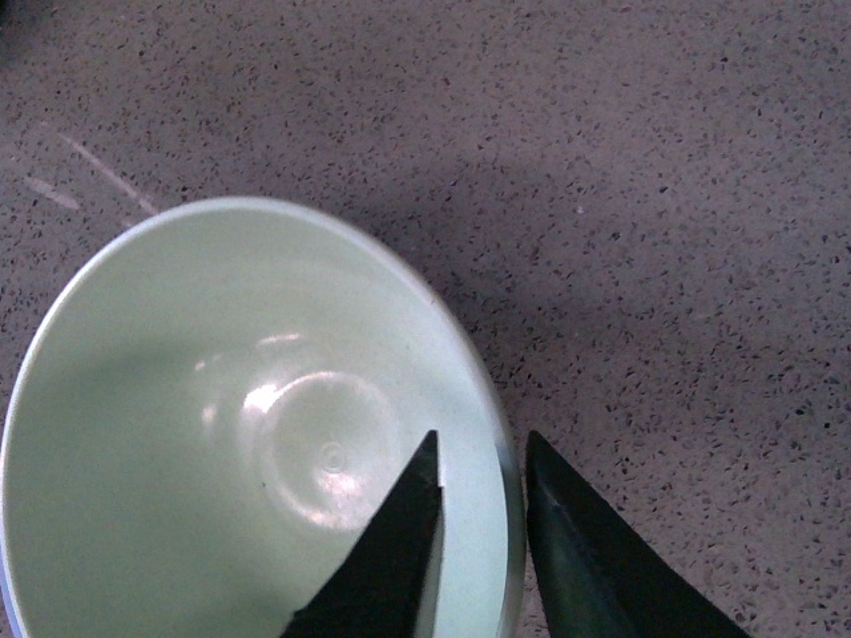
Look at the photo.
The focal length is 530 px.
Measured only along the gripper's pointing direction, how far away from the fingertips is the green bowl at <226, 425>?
Approximately 5.1 cm

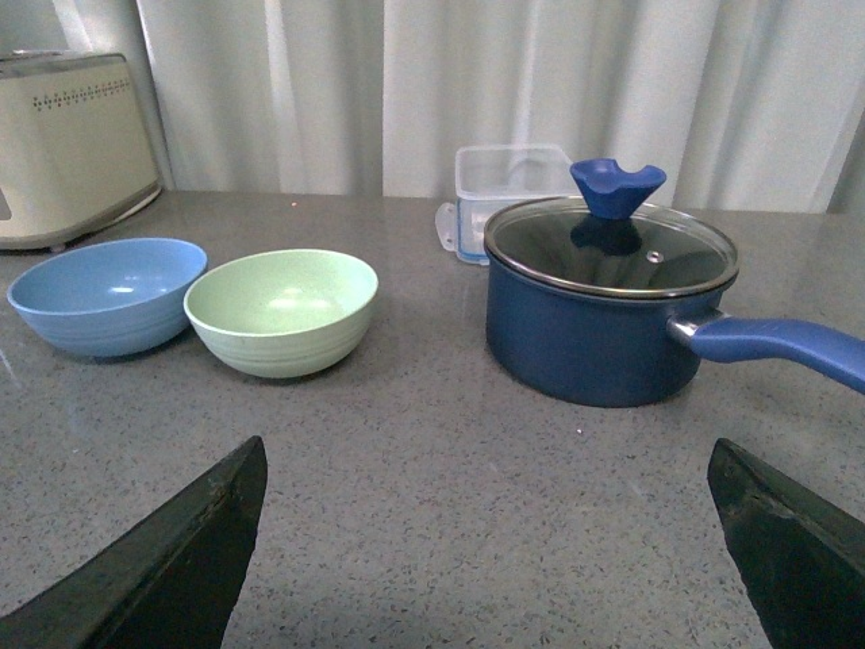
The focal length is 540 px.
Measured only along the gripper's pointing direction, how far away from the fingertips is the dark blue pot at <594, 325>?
Approximately 20.5 cm

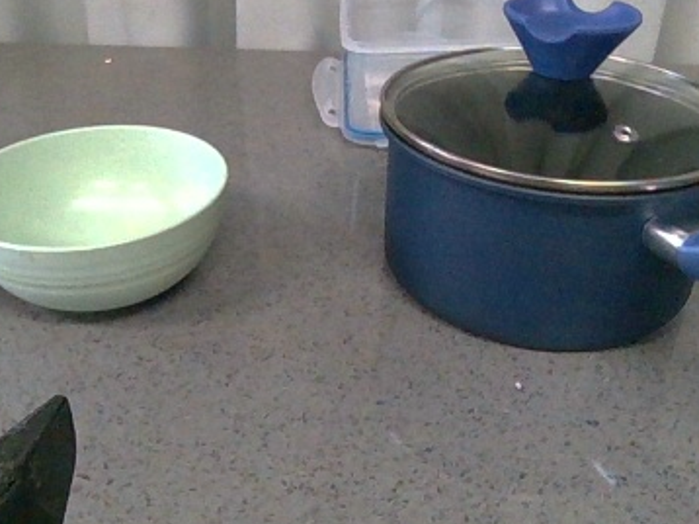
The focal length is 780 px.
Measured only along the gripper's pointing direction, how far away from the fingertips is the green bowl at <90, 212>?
Approximately 31.0 cm

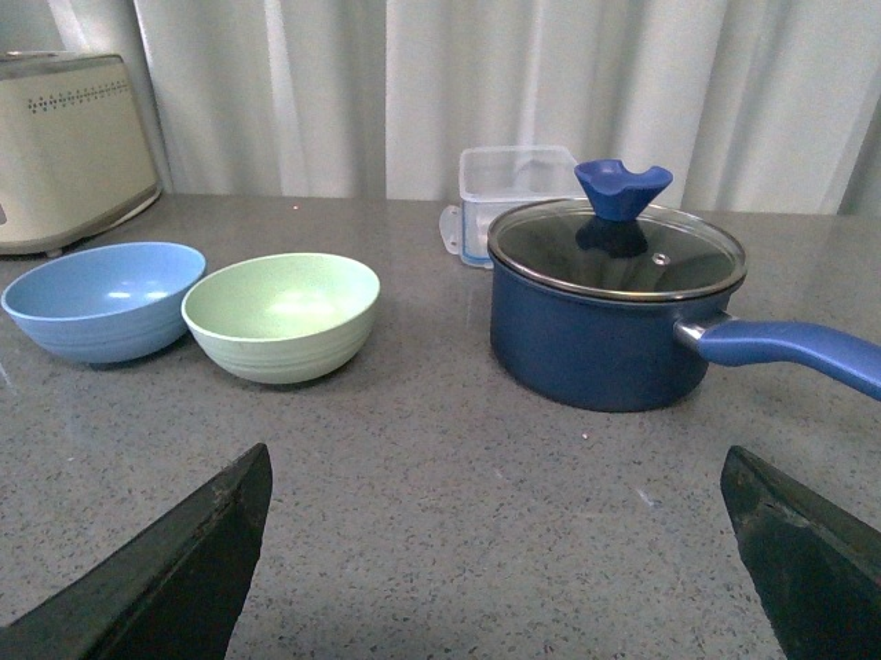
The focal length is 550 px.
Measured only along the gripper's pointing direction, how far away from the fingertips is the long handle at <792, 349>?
Approximately 14.8 cm

